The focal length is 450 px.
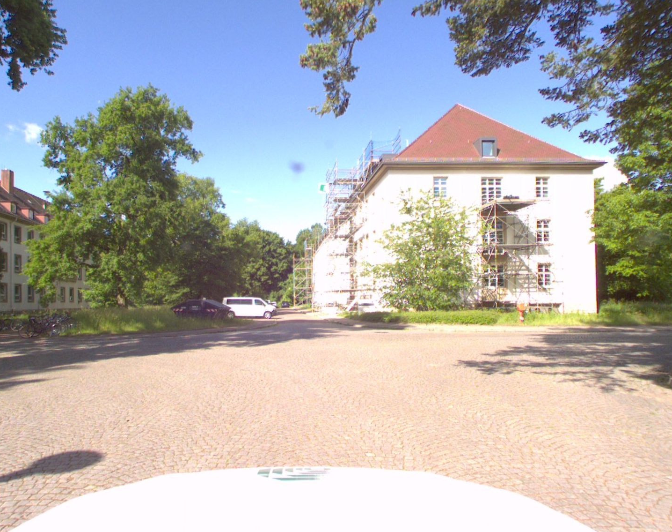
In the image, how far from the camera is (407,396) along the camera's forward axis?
7.32 meters

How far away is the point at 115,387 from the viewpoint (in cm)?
782

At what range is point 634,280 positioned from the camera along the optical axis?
4836 centimetres

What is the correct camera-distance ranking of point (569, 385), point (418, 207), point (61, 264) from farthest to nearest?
point (61, 264)
point (418, 207)
point (569, 385)

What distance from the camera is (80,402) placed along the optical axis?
662cm

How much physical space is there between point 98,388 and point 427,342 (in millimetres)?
11630

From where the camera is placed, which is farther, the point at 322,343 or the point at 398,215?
the point at 398,215

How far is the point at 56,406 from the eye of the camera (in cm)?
638

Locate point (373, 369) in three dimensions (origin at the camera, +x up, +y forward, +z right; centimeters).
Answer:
(-228, 1014, 78)

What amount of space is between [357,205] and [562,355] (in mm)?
32652

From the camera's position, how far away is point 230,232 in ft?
215

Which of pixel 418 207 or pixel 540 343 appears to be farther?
pixel 418 207

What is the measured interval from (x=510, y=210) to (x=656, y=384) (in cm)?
3003

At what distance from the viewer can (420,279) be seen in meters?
31.1

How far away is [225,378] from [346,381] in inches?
94.4

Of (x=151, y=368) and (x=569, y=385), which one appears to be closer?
(x=569, y=385)

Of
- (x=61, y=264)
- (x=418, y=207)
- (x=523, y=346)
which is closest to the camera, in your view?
(x=523, y=346)

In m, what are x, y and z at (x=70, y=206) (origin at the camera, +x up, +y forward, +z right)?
(5.35, 39.80, -24.56)

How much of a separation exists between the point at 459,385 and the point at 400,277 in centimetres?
2201

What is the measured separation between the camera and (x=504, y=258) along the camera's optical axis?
37.9 m

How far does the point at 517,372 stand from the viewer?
386 inches

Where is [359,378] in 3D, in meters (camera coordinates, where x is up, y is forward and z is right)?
(-2.19, 8.88, 0.42)

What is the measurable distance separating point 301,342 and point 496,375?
8.26 metres
